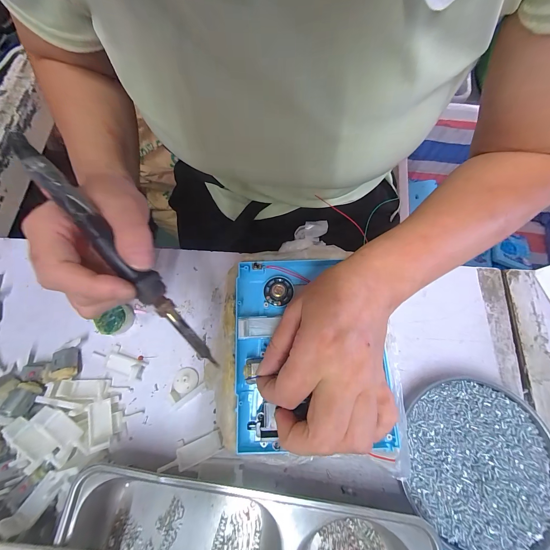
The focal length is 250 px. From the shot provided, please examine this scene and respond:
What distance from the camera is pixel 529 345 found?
0.26m

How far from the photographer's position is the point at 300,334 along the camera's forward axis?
16.6cm

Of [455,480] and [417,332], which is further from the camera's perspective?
[417,332]

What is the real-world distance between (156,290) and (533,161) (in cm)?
30.8

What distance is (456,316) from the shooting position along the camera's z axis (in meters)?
0.28

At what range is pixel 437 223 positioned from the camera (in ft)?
0.67

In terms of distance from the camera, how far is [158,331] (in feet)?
0.89

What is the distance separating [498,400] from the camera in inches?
9.09

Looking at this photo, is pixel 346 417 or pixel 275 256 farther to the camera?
pixel 275 256

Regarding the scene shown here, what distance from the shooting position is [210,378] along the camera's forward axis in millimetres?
216

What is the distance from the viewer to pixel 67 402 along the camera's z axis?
0.23 meters

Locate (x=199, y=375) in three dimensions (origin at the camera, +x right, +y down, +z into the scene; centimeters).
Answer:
(-7.7, 10.3, 25.7)

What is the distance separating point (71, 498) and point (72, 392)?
0.09 metres

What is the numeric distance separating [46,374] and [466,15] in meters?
0.41

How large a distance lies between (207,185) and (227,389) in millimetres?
268

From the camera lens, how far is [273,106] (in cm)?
18.3

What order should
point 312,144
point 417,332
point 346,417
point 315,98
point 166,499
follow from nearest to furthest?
point 346,417, point 315,98, point 312,144, point 166,499, point 417,332

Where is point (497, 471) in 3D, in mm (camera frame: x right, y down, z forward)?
(194, 172, 219)

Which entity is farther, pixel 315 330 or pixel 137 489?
pixel 137 489

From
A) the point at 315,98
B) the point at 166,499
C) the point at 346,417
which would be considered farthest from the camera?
the point at 166,499

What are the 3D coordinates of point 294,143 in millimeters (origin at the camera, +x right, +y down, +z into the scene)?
(15, -105, 202)

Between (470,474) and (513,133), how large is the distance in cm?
29.0

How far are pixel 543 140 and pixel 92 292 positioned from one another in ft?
1.10
